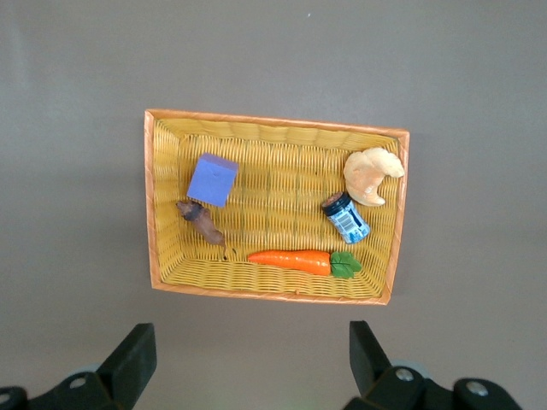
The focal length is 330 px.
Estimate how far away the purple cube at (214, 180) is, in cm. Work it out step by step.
Real size ≈ 5.8 cm
Edge pixels: (194, 173), (231, 186)
Size in the image = √((231 − 194)² + (186 − 173)²) = 39 px
Depth = focal length × real size ÷ size in the image = 330 × 5.8 ÷ 39 = 49.1 cm
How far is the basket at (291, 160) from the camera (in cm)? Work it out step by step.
Real size ≈ 39.2 cm
Edge pixels: (146, 199), (402, 219)
Size in the image = √((402 − 146)² + (219 − 199)²) = 257 px
Depth = focal length × real size ÷ size in the image = 330 × 39.2 ÷ 257 = 50.3 cm
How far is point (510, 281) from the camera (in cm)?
60.1
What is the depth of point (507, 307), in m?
0.612
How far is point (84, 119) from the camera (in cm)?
53.9
